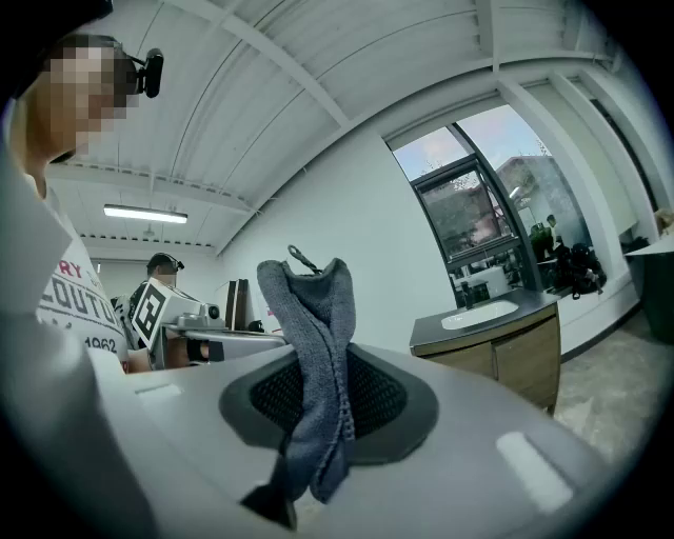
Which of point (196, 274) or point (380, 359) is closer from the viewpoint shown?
point (380, 359)

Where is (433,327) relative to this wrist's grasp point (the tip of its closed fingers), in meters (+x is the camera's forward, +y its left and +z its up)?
(0.699, -0.596, -0.316)

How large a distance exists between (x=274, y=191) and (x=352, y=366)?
99.47 inches

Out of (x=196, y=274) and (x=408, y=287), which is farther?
(x=196, y=274)

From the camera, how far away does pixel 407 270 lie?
4.066 ft

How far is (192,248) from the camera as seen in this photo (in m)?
3.006

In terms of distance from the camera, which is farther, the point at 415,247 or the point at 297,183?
the point at 297,183

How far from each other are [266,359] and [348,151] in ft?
6.811

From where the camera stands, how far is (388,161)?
53.02 inches

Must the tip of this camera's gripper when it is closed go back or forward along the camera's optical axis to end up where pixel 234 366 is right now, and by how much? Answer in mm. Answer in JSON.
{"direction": "back", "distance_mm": 43}

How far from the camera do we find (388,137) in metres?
1.474

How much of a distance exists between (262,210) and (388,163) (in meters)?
2.113

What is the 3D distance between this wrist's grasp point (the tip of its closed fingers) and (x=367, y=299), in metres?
1.384

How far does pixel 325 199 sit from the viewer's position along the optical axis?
69.06 inches

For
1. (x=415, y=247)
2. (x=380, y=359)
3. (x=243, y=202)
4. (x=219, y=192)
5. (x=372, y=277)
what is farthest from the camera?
(x=243, y=202)

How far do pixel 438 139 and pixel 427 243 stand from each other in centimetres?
136.3

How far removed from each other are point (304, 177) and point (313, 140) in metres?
0.492

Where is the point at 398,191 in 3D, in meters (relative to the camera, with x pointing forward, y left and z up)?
(1.292, -0.590, 0.665)

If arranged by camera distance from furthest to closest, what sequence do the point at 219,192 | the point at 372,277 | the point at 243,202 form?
1. the point at 243,202
2. the point at 219,192
3. the point at 372,277

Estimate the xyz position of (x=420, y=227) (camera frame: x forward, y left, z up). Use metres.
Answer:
(1.184, -0.717, 0.304)

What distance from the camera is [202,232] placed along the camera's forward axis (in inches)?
108.24

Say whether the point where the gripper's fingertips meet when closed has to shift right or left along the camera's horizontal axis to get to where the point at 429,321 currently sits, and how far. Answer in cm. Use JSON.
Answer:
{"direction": "right", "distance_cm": 64.8}

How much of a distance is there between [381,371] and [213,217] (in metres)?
3.405

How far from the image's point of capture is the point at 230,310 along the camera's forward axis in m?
2.363

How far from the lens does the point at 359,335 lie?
1.443 metres

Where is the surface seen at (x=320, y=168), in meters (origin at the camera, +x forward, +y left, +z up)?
(1.828, 0.154, 1.216)

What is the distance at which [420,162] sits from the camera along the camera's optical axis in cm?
145.4
